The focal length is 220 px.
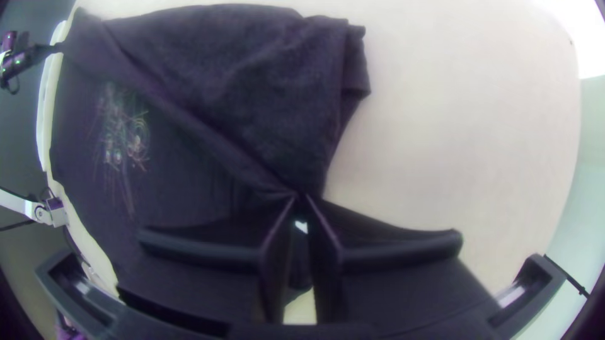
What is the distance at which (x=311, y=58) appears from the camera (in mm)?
120

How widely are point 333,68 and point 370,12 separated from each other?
7.0 centimetres

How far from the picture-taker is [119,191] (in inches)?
7.85

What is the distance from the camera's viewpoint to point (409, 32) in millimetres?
135

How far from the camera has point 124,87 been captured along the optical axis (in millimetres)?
186

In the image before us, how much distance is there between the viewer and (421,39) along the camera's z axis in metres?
0.134

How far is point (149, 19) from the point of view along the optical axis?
14.1 centimetres

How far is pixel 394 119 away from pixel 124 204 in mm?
313

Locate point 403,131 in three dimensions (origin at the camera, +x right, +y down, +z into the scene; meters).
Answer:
(0.071, -0.009, 0.143)

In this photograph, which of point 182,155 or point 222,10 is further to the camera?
point 182,155

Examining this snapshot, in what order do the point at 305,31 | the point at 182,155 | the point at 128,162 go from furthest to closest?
the point at 128,162 → the point at 182,155 → the point at 305,31

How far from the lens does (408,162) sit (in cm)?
14.3

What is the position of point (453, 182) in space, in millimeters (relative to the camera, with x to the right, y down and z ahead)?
(117, 29, 137)

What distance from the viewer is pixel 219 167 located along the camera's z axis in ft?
0.514

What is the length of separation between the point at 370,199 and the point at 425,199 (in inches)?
1.74

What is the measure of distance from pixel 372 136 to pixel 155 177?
0.668 feet

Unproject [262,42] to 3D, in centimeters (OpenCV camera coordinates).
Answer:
(-2.6, -6.4, 12.5)

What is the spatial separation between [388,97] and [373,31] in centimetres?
5.2

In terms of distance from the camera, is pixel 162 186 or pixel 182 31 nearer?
pixel 182 31

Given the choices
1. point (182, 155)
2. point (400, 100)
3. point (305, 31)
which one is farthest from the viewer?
point (182, 155)

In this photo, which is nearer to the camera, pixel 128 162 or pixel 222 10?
pixel 222 10

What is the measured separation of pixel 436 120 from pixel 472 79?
51 millimetres

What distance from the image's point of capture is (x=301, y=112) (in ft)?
0.400
